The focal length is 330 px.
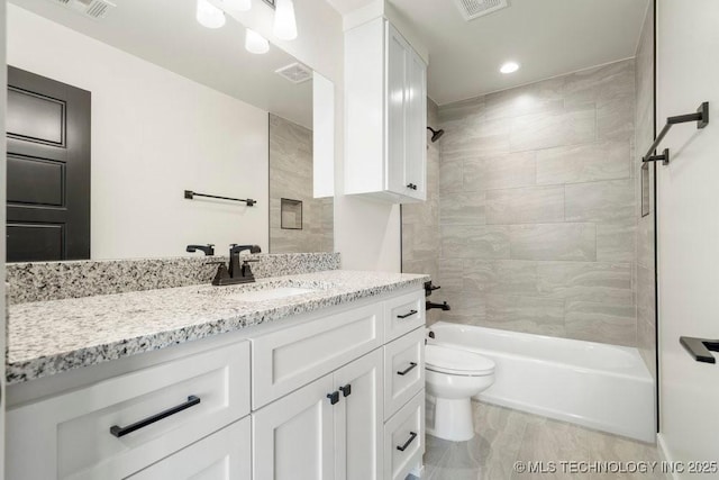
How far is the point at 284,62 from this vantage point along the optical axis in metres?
1.59

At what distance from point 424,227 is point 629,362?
5.54 ft

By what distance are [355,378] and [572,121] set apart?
266 centimetres

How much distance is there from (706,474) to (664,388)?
0.76 m

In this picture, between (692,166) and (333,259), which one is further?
(333,259)

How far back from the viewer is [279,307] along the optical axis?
81 cm

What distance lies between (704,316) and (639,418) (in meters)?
1.26

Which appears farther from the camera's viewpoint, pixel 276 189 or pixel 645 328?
pixel 645 328

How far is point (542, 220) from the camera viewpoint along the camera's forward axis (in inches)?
106

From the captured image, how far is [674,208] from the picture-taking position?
54.2 inches

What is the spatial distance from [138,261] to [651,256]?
247 cm

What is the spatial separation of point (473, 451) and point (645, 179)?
6.25ft

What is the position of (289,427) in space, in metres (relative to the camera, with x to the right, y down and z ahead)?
(-0.18, 0.49, 0.84)

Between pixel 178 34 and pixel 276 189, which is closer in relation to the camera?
pixel 178 34

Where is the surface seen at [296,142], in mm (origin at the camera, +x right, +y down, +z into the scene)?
(-323, -498, 1662)

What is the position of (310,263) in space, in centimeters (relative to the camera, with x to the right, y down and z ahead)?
(-25, 12, 169)

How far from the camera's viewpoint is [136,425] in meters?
0.55

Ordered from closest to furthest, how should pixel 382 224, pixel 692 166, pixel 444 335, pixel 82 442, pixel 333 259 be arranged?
pixel 82 442, pixel 692 166, pixel 333 259, pixel 382 224, pixel 444 335

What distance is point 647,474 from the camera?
159 centimetres

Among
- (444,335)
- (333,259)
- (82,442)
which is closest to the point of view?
(82,442)

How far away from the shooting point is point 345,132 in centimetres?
192

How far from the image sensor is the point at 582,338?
252 centimetres

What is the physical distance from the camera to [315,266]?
5.63 ft
